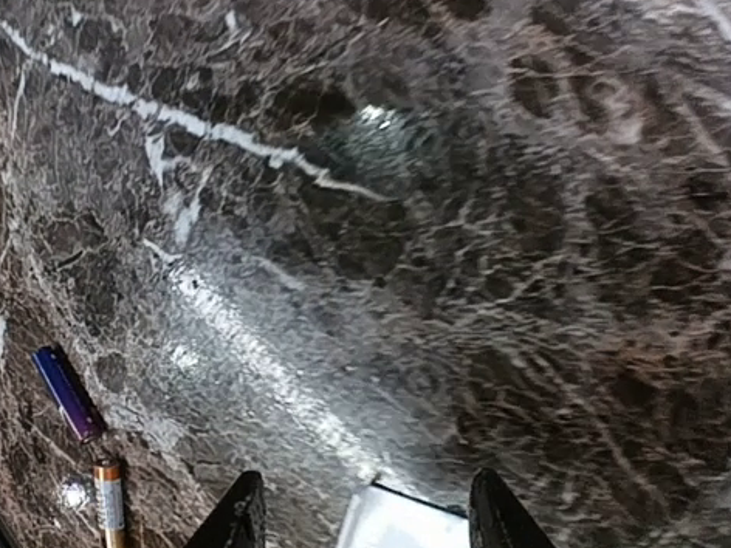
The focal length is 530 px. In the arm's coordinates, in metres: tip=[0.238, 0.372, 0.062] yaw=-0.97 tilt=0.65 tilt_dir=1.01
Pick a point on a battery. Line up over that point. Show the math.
Battery: at (109, 468)
Spot straight below the gripper: (419, 434)
Offset right in the image ≈ -0.114 m
Offset up in the image ≈ -0.027 m
Image right, in the arm's axes = (cos(yaw), sin(yaw)) = (cos(-0.97), sin(-0.97)) = (0.565, -0.825)
Image up, in the arm's axes = (-sin(yaw), cos(yaw)) = (0.825, 0.565)
Move = offset right × image right + offset up × image up = -0.114 × (0.565, -0.825) + (-0.027) × (0.825, 0.565) = (-0.087, 0.079) m
Target = tip + move = (0.238, 0.372) + (-0.087, 0.079) = (0.151, 0.451) m
Length of the move = √((-0.087)² + 0.079²) = 0.118 m
Lined up to begin with (within 0.02 m)? 0.118 ≥ 0.02, so no
